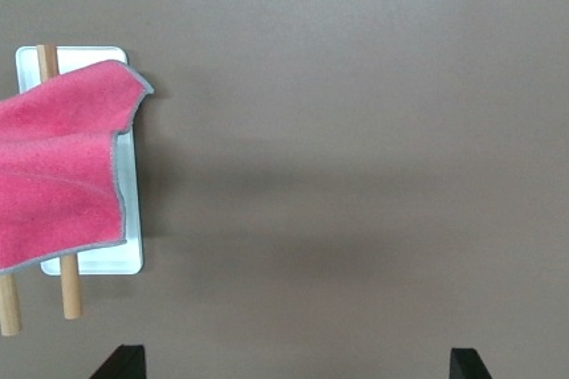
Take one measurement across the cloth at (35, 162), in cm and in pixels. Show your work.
Real size ≈ 13.9 cm
Edge pixels: (14, 96), (65, 253)
Apparent size = √((65 - 14)² + (253 - 96)²) = 165 px
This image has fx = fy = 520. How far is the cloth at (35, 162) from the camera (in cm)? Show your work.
Distance = focal length · real size / apparent size = 520 · 13.9 / 165 = 43.8 cm
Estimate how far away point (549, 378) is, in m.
0.607
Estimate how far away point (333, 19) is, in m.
0.517
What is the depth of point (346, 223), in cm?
56.0
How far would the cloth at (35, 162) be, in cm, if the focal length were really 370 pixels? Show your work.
Distance = focal length · real size / apparent size = 370 · 13.9 / 165 = 31.2 cm
